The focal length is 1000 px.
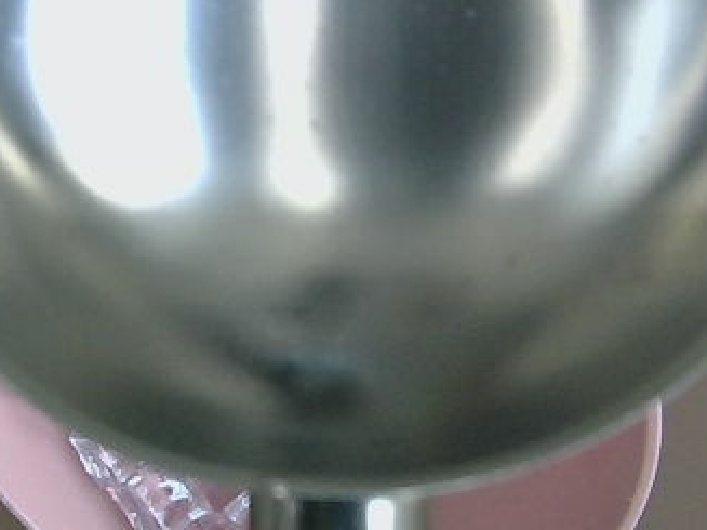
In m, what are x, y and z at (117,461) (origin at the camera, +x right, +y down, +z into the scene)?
(-0.078, 0.065, 0.323)

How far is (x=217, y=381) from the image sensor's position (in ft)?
0.51

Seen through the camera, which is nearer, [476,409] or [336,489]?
[336,489]

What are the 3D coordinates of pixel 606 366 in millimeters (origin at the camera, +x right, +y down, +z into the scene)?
(38, 16, 158)

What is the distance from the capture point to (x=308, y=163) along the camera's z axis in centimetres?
17.2

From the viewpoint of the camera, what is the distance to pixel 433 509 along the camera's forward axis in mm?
336

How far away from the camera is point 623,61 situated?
0.17 metres

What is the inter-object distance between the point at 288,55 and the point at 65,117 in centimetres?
3.9

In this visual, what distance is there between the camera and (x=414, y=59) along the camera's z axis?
0.17 metres

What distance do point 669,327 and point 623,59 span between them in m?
0.04

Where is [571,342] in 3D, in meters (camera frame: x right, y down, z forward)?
(0.034, 0.012, 0.162)

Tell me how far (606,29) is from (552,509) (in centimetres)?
16.5

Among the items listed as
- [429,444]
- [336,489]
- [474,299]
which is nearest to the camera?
[336,489]

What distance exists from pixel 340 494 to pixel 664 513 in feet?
1.02

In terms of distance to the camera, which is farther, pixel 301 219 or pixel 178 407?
pixel 301 219

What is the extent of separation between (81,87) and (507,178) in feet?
0.23

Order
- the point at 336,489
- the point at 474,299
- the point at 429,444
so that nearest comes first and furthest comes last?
1. the point at 336,489
2. the point at 429,444
3. the point at 474,299

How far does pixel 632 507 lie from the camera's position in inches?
10.18

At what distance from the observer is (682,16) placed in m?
0.17

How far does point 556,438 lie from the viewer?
0.15 m

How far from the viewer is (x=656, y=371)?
6.12 inches

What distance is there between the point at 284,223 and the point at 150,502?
18.8 cm
